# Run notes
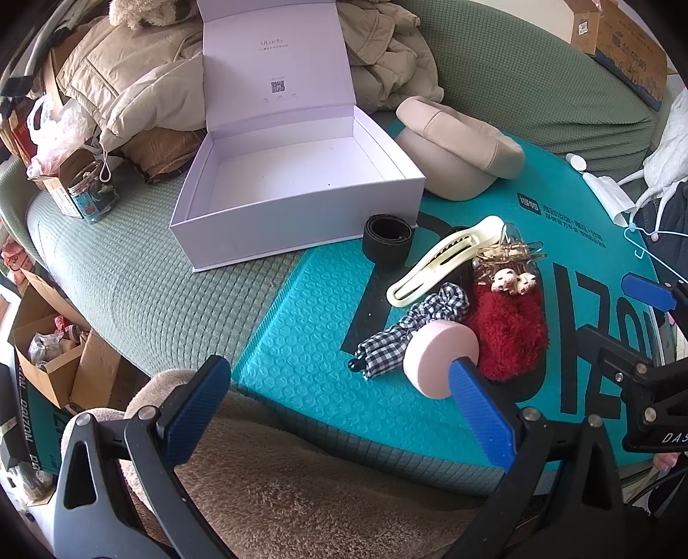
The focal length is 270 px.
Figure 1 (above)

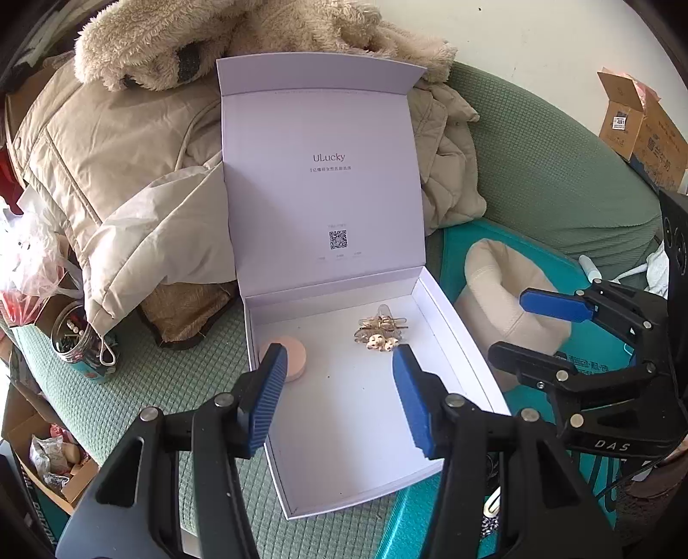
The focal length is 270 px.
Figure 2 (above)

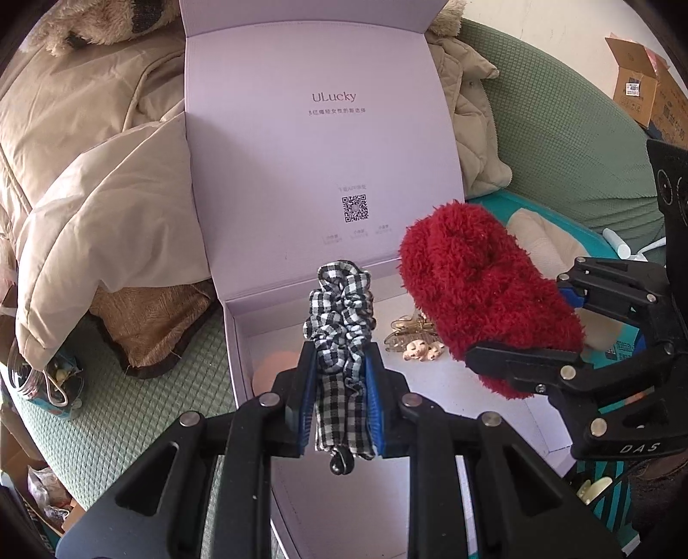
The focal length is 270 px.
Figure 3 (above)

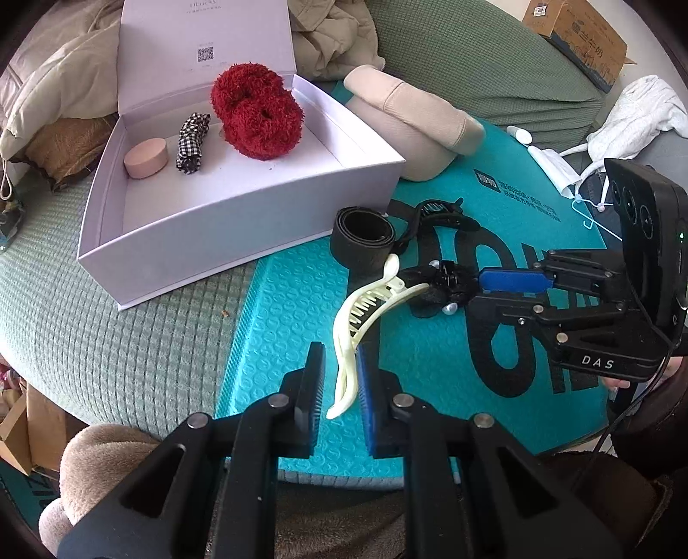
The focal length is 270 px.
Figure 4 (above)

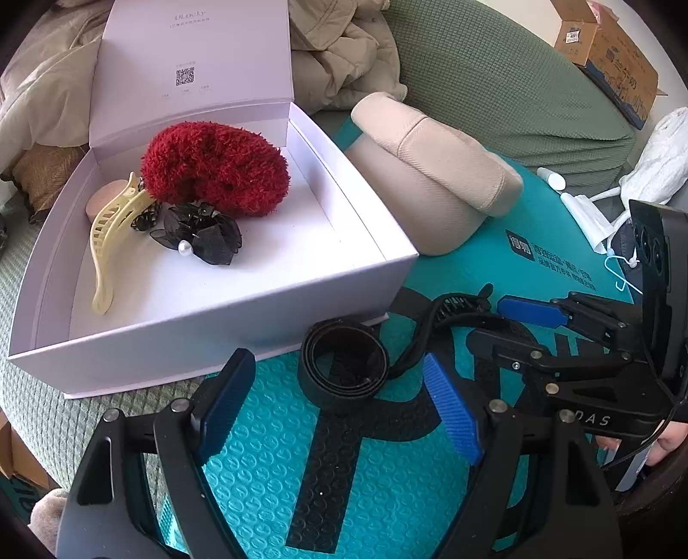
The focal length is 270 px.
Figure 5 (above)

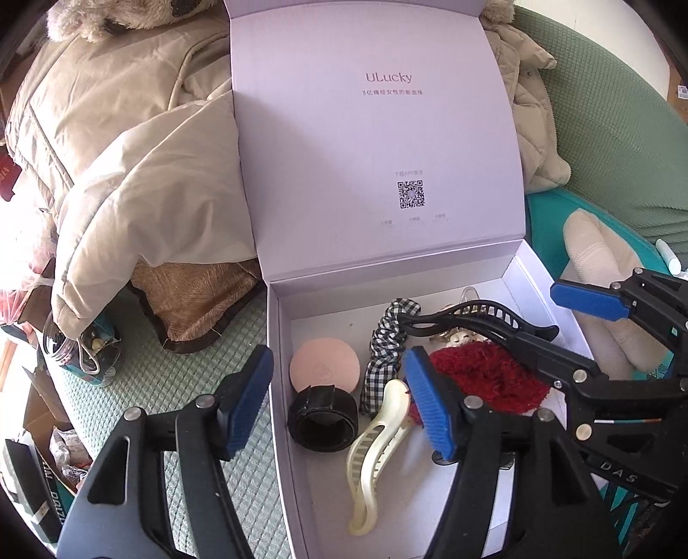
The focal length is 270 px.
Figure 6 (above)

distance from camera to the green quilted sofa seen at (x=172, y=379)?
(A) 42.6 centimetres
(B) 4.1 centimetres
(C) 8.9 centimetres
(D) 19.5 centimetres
D
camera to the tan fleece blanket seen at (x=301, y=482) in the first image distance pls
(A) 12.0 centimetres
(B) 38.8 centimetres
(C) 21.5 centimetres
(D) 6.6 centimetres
A
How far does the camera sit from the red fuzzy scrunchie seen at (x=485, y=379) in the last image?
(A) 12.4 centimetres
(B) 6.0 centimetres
A
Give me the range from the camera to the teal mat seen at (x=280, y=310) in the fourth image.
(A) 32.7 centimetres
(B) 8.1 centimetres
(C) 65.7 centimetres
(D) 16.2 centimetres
D
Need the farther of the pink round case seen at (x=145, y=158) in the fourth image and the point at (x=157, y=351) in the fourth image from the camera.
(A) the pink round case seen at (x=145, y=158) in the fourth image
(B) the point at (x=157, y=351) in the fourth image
A
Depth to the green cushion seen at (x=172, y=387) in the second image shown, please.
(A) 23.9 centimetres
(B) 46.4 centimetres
A
